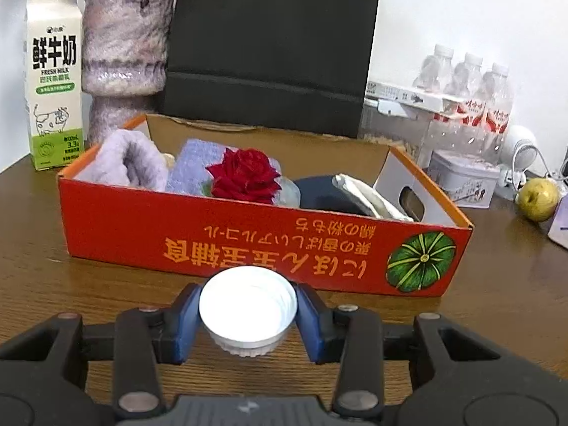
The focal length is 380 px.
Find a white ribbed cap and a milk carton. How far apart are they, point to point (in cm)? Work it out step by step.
White ribbed cap: pixel (249, 310), depth ≈ 13.4 cm
Milk carton: pixel (54, 80), depth ≈ 40.5 cm
Gap across the image ≈ 30.9 cm
Depth gap = 40.5 − 13.4 = 27.1 cm
Distance = √(gap across the image² + depth gap²) = √(30.9² + 27.1²) = 41.1 cm
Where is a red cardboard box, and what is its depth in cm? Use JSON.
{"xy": [262, 253], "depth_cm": 27.2}
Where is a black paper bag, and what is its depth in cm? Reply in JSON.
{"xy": [274, 32], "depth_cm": 42.7}
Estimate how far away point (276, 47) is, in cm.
43.4
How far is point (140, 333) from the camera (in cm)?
8.7
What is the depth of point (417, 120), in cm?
47.1
